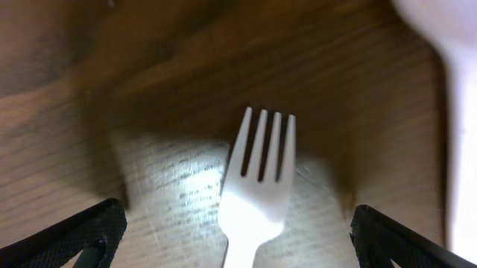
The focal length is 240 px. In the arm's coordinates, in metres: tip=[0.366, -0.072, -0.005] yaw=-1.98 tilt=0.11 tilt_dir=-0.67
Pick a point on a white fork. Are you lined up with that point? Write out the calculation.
White fork: at (255, 199)
Where the gripper would land: (235, 209)
Offset right in the picture ≈ 0.008 m
Offset up in the picture ≈ 0.004 m
Picture right, in the arm's axes = (cos(yaw), sin(yaw)) = (cos(-1.98), sin(-1.98)) = (-0.398, -0.917)
Picture up, in the arm's axes = (-sin(yaw), cos(yaw)) = (0.917, -0.398)
Move = offset right × picture right + offset up × picture up = 0.008 × (-0.398, -0.917) + 0.004 × (0.917, -0.398) = (0.000, -0.009) m
Goal = tip + move = (0.366, -0.072) + (0.000, -0.009) = (0.366, -0.081) m
Distance to move = √(0.000² + (-0.009)²) = 0.009 m
Lined up (within 0.02 m)? 0.009 < 0.02, so yes
